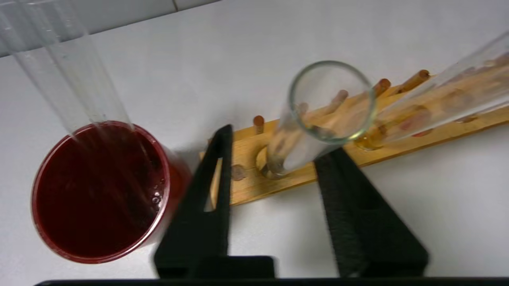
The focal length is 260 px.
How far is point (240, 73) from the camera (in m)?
0.263
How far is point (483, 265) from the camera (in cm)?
21.2
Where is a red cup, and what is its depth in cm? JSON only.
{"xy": [108, 193], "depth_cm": 19.7}
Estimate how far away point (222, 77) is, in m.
0.262
